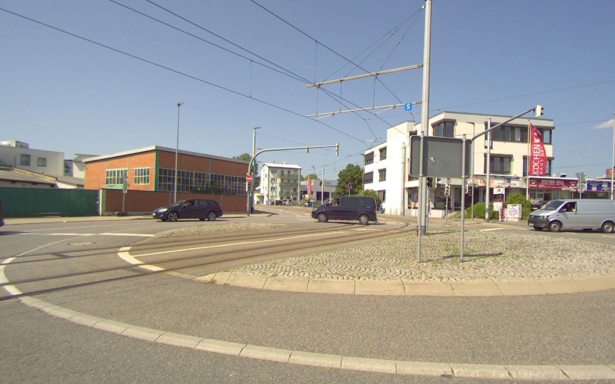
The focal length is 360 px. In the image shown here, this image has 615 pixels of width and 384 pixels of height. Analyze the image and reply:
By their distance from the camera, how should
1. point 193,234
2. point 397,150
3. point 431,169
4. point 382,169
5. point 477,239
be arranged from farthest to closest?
point 382,169 > point 397,150 > point 193,234 > point 477,239 > point 431,169

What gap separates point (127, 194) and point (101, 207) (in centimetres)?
219

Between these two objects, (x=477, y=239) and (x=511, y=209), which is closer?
(x=477, y=239)

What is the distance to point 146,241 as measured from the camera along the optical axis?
12.1 meters

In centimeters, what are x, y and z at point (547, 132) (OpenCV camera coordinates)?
(2832, -677, 4311)

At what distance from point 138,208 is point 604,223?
105 feet

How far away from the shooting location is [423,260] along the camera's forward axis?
7.69 m

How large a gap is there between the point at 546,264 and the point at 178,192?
97.0ft

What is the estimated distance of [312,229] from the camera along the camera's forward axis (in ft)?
58.5

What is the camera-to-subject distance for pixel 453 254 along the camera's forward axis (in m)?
8.48

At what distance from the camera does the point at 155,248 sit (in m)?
10.1

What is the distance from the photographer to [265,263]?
288 inches

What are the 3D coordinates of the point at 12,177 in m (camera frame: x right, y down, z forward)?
(-33.78, -1.53, 41.75)

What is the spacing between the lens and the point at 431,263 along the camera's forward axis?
7400 millimetres

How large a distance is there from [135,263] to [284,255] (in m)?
3.60

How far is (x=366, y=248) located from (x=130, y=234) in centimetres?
889

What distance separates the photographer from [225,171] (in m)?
39.1

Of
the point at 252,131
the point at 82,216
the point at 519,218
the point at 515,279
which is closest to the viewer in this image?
the point at 515,279

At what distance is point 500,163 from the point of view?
1653 inches

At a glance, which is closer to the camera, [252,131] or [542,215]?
[542,215]

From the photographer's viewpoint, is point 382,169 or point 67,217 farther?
point 382,169

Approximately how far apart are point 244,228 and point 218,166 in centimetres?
2229

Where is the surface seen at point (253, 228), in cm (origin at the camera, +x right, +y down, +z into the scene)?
(-261, 169, 1755)
